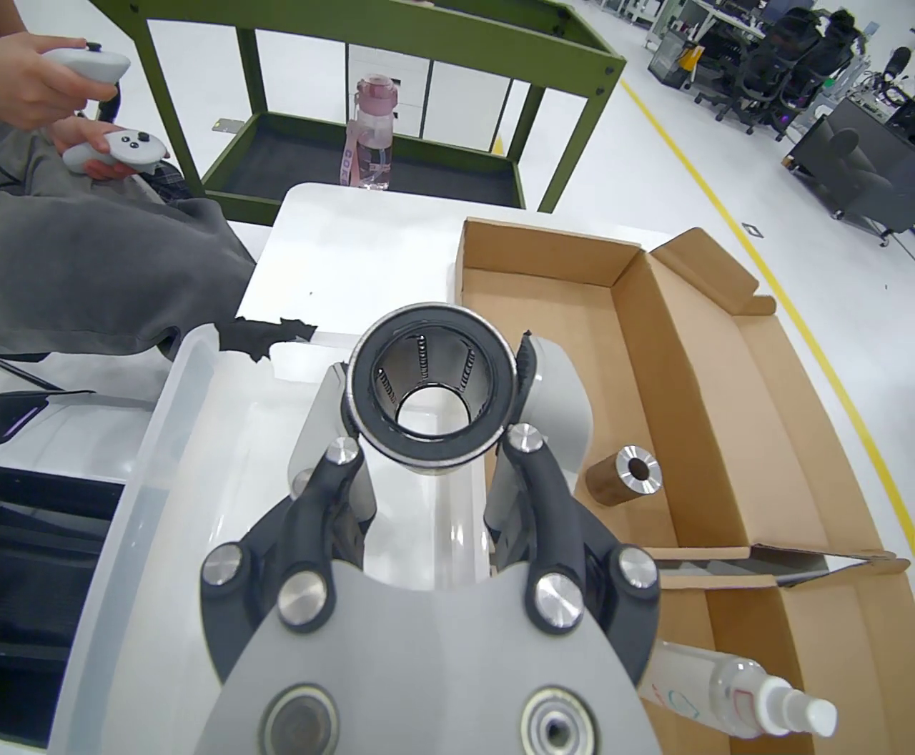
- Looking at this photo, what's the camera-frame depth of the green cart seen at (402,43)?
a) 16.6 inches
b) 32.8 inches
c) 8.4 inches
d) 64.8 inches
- a) 16.6 inches
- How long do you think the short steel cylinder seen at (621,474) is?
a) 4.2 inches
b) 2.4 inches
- b) 2.4 inches
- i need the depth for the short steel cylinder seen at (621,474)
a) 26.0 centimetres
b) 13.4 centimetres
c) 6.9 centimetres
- a) 26.0 centimetres
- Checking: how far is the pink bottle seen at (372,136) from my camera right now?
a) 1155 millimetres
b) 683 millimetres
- b) 683 millimetres
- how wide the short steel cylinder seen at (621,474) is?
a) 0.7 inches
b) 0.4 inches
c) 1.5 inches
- c) 1.5 inches
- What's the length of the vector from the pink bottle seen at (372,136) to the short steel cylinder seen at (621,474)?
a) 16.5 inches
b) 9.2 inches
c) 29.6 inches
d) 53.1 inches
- c) 29.6 inches
